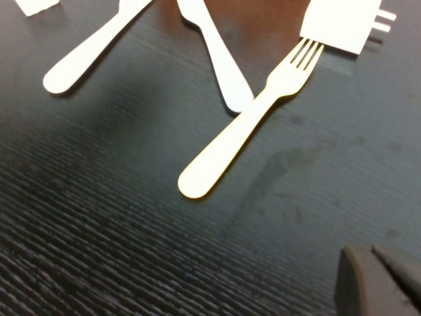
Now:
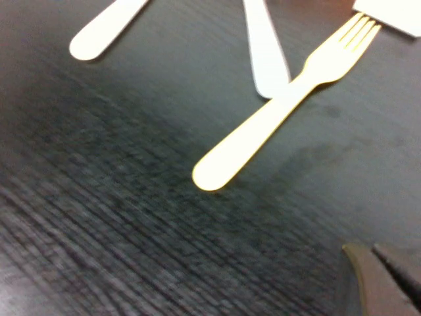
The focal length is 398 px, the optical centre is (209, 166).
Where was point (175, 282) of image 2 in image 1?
[172, 292]
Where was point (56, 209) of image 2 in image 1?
[38, 234]
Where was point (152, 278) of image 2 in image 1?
[147, 291]
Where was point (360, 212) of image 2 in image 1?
[337, 203]
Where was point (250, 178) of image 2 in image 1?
[232, 183]
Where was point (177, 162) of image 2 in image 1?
[159, 177]
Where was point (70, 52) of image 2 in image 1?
[44, 87]
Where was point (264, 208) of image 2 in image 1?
[249, 209]
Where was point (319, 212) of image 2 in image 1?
[300, 207]
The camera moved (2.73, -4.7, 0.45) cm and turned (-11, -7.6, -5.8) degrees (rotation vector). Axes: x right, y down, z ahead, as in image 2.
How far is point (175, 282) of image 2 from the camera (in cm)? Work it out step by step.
Match in image 1: (172, 292)
Lens distortion: small
With the camera's turn undone = (172, 292) rotated by (11, 7.6, 5.8) degrees = (217, 210)
Parallax in y = 210 - 282 = -72 px
Pixels from centre = 210 - 166 = 44 px
Depth = (focal length * move down - pixels from centre * move ahead) / parallax = (398 * (-4.7) - 44 * 0.45) / (-72) = (-1870.6 - 19.8) / (-72) = -1890.4 / (-72) = 26.3 cm
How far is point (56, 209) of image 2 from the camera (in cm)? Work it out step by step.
Match in image 1: (38, 234)
Lens distortion: small
With the camera's turn undone = (38, 234) rotated by (11, 7.6, 5.8) degrees = (97, 142)
Parallax in y = 142 - 209 = -67 px
Pixels from centre = 142 - 166 = -24 px
Depth = (focal length * move down - pixels from centre * move ahead) / parallax = (398 * (-4.7) - (-24) * 0.45) / (-67) = (-1870.6 - (-10.8)) / (-67) = -1859.8 / (-67) = 27.8 cm
